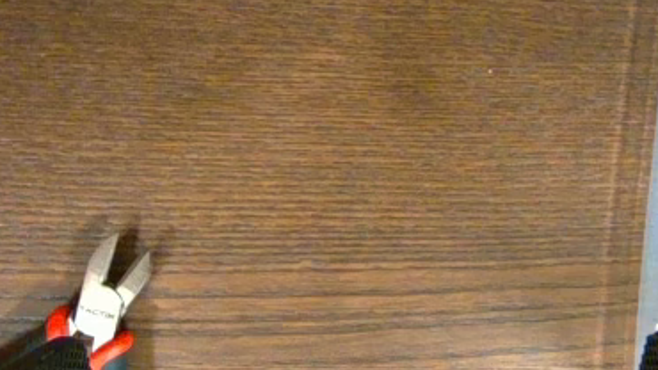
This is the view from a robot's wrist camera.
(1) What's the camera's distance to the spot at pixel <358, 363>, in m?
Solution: 0.182 m.
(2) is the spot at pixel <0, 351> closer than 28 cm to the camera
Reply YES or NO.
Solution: YES.
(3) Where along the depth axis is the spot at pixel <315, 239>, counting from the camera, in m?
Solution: 0.182 m.
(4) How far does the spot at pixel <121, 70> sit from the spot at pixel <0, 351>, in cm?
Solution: 9.2 cm.
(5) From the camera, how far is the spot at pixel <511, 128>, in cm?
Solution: 18.0 cm.
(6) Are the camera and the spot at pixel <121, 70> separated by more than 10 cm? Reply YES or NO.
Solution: YES.
